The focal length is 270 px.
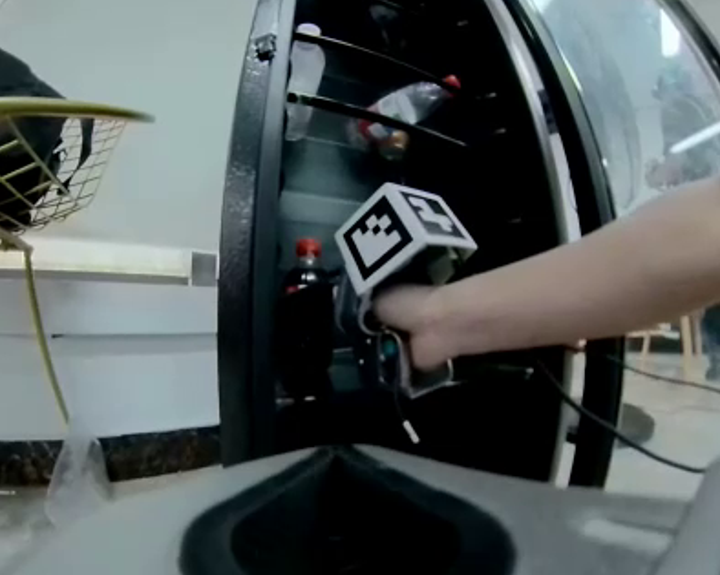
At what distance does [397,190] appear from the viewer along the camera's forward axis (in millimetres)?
209

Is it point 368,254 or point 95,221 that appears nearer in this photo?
point 368,254

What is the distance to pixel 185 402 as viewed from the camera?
1.458ft

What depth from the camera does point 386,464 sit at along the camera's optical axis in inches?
3.32

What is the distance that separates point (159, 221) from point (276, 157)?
63.9 centimetres

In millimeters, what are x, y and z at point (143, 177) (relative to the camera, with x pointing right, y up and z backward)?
(-556, 304, -577)

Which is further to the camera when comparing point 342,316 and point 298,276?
point 298,276

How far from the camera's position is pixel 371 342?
23.4 cm

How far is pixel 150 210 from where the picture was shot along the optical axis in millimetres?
587

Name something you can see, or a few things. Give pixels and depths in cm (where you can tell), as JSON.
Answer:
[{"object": "glass fridge door", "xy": [644, 125]}, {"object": "open fridge", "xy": [269, 194], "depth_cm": 16.3}]

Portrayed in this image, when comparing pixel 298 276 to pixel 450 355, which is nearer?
pixel 450 355

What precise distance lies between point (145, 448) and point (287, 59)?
0.62 metres

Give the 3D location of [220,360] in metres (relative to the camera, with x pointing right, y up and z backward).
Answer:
(-0.080, -0.042, -0.143)

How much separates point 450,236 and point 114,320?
1.712ft

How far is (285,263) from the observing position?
46.7 centimetres

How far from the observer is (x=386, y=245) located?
20.3cm

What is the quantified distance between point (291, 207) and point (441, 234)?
34.6 centimetres

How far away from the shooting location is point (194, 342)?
1.536 ft
